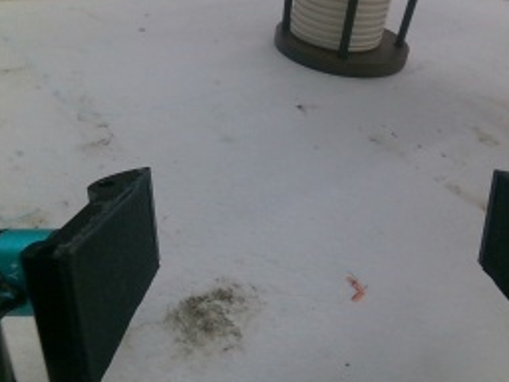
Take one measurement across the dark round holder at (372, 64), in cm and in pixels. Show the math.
Real size ≈ 9.8 cm
Opposite edges: (278, 48), (405, 55)
Size in pixels = √((405 − 278)² + (55 − 48)²) = 127 px
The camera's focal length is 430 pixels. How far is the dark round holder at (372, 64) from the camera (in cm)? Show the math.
Distance from the camera = focal length × real size ÷ size in pixels = 430 × 9.8 ÷ 127 = 33.2 cm
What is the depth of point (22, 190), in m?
0.178
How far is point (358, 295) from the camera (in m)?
0.159
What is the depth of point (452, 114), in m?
0.291
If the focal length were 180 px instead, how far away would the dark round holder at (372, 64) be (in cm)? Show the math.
Distance from the camera = focal length × real size ÷ size in pixels = 180 × 9.8 ÷ 127 = 13.9 cm
